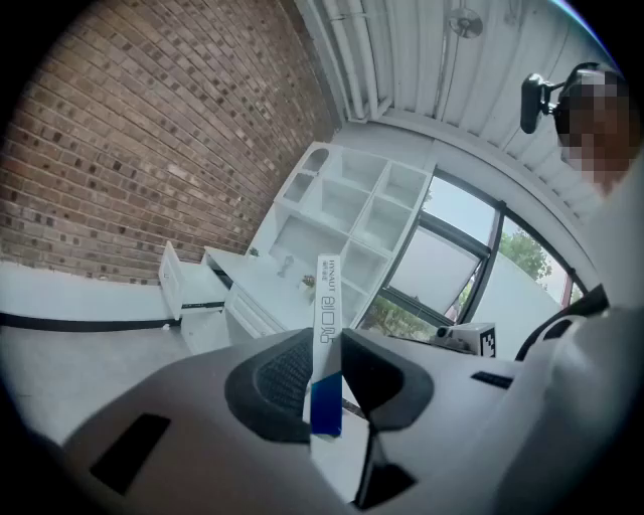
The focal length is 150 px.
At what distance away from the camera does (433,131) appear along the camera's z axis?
108.1 cm

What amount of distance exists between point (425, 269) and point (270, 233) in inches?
62.64

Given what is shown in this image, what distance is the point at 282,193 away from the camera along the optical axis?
1136 mm

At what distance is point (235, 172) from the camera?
88.0 cm

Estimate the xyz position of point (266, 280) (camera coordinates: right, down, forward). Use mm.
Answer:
(-377, 154, 947)

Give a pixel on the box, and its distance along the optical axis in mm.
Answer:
(328, 322), 110 mm

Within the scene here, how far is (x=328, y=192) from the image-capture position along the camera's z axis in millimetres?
1227

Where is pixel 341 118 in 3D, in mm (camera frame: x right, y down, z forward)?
(204, -1623, 1409)

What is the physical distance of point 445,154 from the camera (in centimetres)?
110.1

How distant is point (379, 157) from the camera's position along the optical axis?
37.23 inches

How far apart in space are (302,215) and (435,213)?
55.44 inches

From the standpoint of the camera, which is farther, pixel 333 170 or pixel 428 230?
pixel 428 230

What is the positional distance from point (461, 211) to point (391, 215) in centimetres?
107.6

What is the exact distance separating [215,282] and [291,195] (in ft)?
2.702

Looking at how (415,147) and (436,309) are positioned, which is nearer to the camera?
(415,147)

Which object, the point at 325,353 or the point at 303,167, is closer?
the point at 325,353

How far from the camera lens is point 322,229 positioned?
125.6 centimetres

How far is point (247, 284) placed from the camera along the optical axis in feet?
2.384

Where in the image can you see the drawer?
(185, 286)
